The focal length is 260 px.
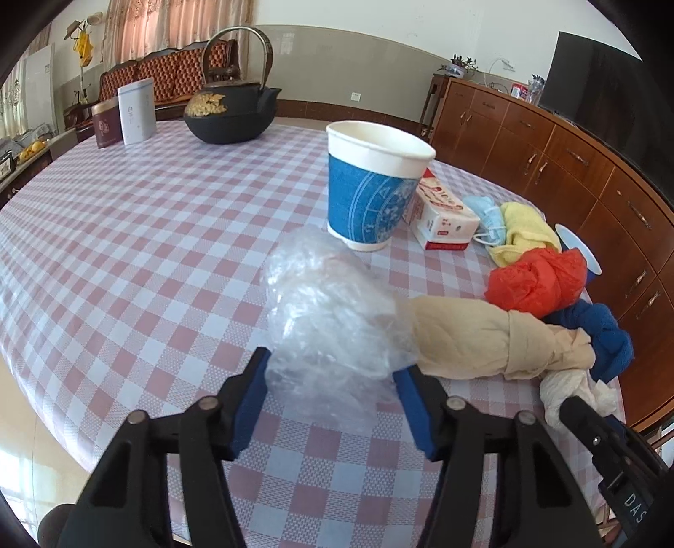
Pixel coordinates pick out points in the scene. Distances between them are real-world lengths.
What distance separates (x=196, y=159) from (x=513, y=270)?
36.5 cm

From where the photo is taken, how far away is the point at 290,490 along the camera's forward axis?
0.278ft

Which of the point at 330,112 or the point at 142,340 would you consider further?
the point at 330,112

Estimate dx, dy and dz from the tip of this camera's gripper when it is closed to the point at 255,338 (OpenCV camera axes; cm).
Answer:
(-4.0, -0.7, 0.3)

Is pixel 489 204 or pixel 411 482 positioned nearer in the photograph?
pixel 411 482

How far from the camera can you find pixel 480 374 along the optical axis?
0.12 meters

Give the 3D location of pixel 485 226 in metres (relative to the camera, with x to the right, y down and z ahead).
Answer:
(0.154, -0.060, 0.214)

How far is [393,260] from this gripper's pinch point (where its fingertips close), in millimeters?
97

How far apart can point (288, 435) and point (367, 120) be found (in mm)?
2681

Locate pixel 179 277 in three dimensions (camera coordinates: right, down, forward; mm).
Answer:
(-100, -6, 151)

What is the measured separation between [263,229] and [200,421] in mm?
158

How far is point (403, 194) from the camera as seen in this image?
0.508ft

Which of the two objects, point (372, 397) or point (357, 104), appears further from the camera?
point (357, 104)

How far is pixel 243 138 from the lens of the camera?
31.7 cm

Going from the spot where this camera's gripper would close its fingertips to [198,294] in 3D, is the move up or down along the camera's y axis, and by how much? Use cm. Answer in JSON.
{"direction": "up", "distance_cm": 3.0}

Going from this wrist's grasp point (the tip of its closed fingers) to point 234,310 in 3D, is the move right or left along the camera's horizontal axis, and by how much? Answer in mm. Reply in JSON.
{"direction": "left", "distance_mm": 55}

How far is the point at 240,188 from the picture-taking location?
0.767ft

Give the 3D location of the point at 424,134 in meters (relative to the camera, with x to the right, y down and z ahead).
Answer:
(0.870, -1.389, 1.926)

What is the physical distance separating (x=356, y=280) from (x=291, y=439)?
0.252 feet

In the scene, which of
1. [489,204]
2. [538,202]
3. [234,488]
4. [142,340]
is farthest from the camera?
[538,202]

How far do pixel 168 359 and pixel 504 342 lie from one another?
0.588ft

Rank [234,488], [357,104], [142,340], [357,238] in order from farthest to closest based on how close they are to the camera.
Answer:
[357,104], [357,238], [142,340], [234,488]

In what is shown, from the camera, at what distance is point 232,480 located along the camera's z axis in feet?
0.27

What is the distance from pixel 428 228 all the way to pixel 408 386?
14.5cm

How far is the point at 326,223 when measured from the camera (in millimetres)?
212

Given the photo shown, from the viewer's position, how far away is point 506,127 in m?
0.95

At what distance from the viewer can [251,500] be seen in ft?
0.26
